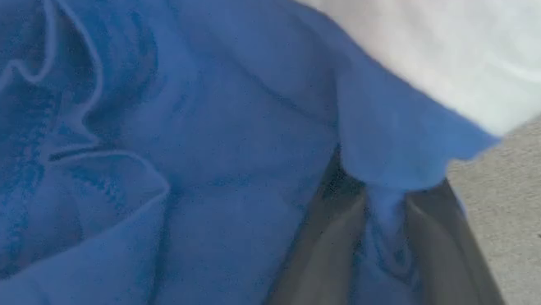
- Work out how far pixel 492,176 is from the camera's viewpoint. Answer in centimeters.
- 16.4 centimeters
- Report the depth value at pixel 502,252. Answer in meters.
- 0.172 meters
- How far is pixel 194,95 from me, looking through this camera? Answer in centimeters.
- 13.6 centimeters
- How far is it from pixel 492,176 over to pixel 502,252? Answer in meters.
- 0.036 meters
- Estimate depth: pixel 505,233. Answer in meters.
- 0.170 meters
